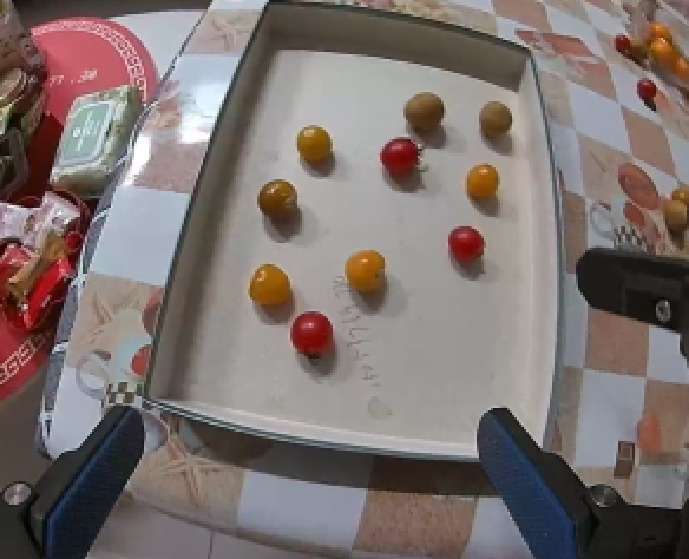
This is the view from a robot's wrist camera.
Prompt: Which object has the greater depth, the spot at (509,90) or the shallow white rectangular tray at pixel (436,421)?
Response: spot at (509,90)

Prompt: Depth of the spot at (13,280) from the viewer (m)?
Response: 0.349

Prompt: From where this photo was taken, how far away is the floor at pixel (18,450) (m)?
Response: 0.645

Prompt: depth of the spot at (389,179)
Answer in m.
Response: 0.245

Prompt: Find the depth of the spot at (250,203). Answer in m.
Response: 0.235

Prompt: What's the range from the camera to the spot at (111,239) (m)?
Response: 0.228

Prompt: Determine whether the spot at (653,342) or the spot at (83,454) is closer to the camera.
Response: spot at (83,454)

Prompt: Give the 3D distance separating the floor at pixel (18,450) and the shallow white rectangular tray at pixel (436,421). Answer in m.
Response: 0.974

